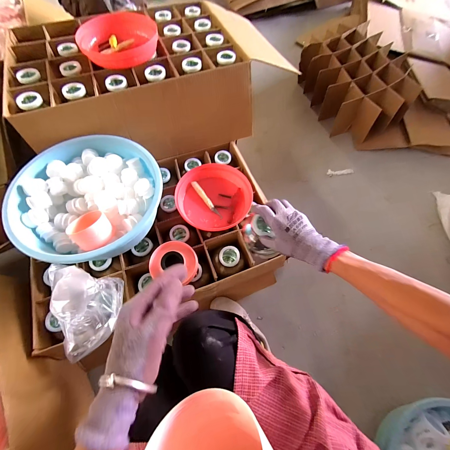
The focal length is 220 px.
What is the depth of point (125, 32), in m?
0.681
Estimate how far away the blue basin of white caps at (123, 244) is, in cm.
61.0
